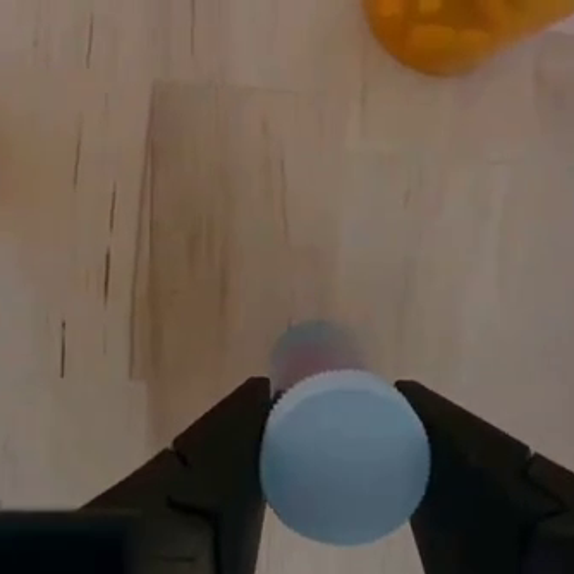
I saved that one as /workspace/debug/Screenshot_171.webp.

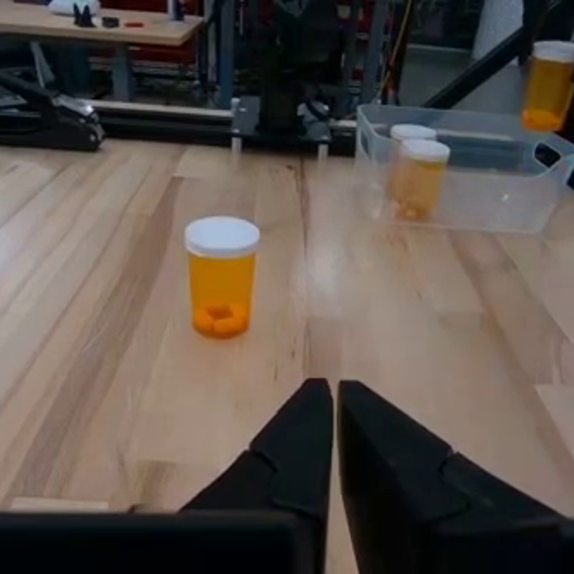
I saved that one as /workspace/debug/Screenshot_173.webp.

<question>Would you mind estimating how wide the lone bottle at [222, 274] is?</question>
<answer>40 millimetres.</answer>
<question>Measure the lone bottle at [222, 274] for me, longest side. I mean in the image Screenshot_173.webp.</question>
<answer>78 millimetres.</answer>
